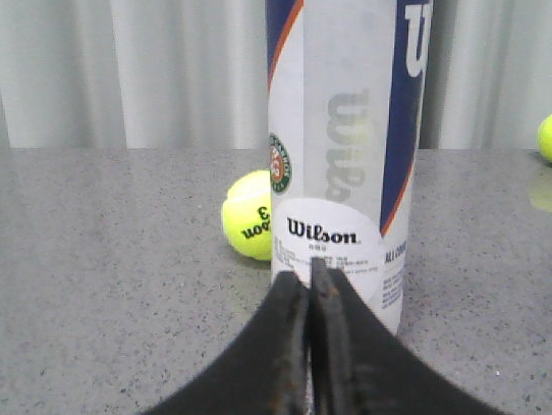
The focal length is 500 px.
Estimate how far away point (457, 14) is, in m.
0.60
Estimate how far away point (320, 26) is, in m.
0.20
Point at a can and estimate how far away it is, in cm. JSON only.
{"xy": [348, 28], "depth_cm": 20.1}
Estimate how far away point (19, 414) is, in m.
0.24
